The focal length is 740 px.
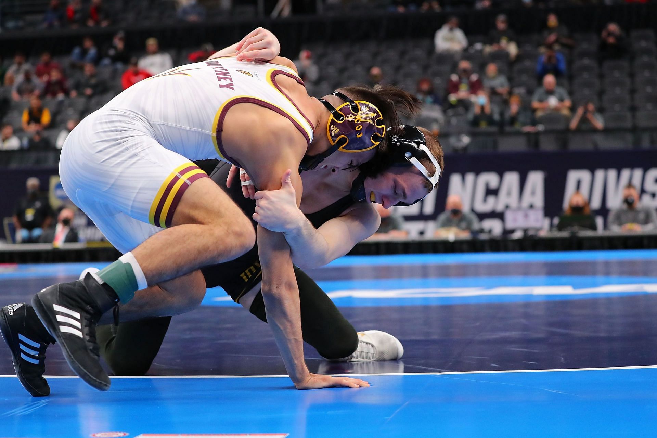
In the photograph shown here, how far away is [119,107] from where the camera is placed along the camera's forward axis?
249cm

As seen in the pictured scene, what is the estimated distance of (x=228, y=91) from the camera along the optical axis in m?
2.47

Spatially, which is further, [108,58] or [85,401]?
[108,58]

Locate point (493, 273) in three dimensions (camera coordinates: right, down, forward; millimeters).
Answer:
(1537, 511, 6859)

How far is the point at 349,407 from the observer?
2.31 meters

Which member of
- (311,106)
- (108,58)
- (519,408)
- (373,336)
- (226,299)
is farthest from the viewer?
(108,58)

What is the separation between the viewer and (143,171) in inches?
91.6

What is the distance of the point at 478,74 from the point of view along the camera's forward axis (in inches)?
488

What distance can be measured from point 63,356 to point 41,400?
3.43 ft

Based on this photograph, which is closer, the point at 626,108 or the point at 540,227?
the point at 540,227

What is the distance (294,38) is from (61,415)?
1302 cm

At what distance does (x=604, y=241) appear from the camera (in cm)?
925

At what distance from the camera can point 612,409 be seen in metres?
2.18

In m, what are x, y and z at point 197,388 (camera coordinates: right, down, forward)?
(-0.48, 0.62, 2.68)

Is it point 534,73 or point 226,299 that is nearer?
point 226,299

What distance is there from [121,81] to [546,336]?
460 inches

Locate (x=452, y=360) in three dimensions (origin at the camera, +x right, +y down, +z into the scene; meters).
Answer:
(0.52, 0.59, 3.08)

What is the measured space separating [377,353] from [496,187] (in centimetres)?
719

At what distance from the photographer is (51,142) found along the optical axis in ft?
40.4

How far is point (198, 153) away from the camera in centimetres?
258

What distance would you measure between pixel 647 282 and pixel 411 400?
4033mm

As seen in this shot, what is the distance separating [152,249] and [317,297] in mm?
1107

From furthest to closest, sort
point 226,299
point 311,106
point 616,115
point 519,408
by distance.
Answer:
point 616,115 → point 226,299 → point 311,106 → point 519,408
